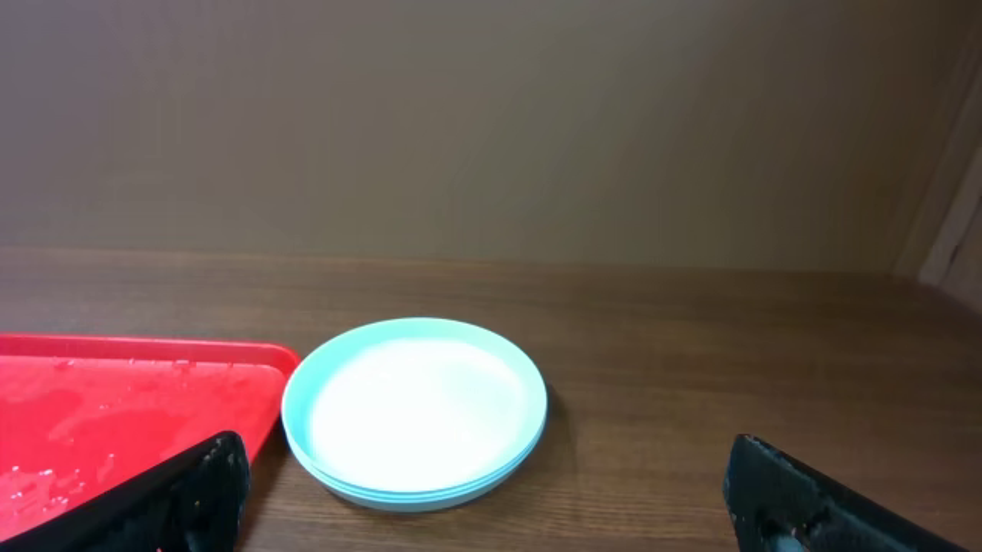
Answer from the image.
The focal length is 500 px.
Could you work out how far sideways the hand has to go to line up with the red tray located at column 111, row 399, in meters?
0.284 m left.
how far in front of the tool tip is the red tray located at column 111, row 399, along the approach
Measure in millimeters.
About 225 mm.
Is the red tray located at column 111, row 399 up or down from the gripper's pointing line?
Down.
